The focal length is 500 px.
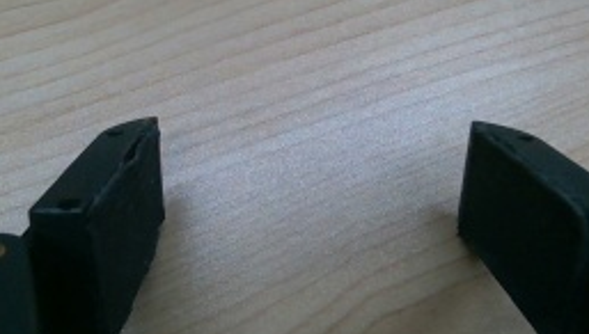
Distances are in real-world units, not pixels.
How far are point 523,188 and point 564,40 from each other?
0.077 m

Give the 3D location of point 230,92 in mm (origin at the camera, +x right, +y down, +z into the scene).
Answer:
(-16, -18, 120)

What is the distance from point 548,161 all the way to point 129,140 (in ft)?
0.216

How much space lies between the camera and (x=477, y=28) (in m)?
0.134

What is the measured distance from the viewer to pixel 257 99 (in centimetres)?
12.0

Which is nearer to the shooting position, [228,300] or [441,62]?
[228,300]

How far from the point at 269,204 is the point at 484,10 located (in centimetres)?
8.2

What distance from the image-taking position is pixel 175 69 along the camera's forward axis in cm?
12.2

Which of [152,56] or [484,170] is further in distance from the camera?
[152,56]

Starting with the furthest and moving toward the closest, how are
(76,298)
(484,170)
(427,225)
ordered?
(427,225)
(484,170)
(76,298)

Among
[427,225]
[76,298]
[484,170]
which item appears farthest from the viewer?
[427,225]

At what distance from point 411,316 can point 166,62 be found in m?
0.081

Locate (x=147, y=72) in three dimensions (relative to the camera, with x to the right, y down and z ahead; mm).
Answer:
(-37, -24, 122)

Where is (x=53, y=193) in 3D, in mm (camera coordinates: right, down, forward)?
(-32, 4, 65)

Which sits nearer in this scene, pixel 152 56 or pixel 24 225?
pixel 24 225

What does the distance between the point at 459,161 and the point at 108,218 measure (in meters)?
0.080

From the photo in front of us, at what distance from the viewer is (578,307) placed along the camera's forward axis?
0.229ft

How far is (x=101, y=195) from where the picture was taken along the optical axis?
0.065 metres

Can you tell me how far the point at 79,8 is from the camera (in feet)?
0.425

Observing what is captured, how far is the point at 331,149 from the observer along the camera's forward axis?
0.115 meters

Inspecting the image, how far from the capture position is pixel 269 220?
0.107 m

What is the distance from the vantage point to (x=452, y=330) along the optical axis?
10.0cm
